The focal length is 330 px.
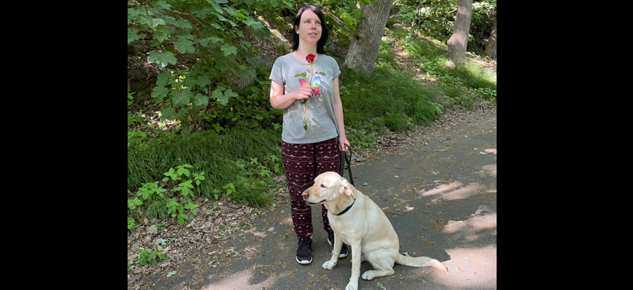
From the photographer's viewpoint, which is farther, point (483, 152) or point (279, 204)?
point (483, 152)

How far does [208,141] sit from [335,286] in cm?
309

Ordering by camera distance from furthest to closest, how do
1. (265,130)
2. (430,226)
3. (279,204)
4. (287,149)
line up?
(265,130), (279,204), (430,226), (287,149)

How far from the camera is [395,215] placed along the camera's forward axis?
13.0 feet

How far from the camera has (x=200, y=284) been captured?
2.86 m

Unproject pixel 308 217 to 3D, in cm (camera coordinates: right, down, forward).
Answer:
(-8, 69, 313)

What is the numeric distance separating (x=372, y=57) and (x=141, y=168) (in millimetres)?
6830

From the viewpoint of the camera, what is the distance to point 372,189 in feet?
15.6

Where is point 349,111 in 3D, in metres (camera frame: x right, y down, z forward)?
(0.72, -0.74, 7.19)

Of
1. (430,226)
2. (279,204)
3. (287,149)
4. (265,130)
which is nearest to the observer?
(287,149)

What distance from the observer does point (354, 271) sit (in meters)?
2.65

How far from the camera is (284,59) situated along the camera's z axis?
273cm

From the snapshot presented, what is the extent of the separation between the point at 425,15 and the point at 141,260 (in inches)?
554

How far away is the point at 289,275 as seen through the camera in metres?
2.92

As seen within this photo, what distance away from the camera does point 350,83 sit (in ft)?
27.7

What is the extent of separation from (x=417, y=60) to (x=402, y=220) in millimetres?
9378

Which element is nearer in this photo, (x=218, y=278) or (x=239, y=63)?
(x=218, y=278)

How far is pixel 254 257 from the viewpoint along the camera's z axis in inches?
127

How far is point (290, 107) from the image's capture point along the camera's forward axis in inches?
110

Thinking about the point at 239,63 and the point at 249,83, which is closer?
the point at 239,63

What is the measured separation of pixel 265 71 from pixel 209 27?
2.30 m

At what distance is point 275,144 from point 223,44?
2.34 metres

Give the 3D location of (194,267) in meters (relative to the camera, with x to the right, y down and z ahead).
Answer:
(-1.15, 1.16, 3.10)
